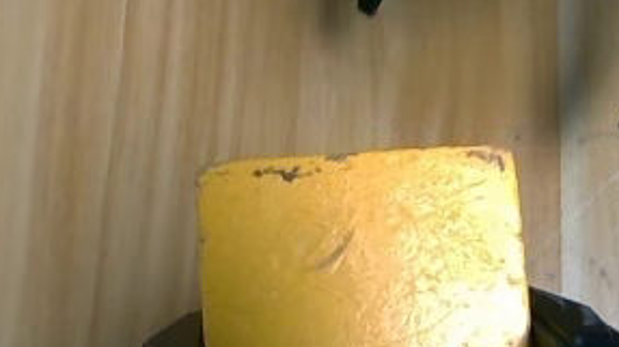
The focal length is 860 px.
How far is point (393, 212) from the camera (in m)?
0.12
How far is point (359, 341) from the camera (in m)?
0.11
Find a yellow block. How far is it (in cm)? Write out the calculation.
Location: (363, 274)
Endpoints: (203, 316), (528, 297)
Size in the image = √((528 − 203)² + (316 − 297)²) = 326 px
Actual size ≈ 4.4 cm
Distance = focal length × actual size ÷ size in the image = 860 × 4.4 ÷ 326 = 11.6 cm
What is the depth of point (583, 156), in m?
0.26
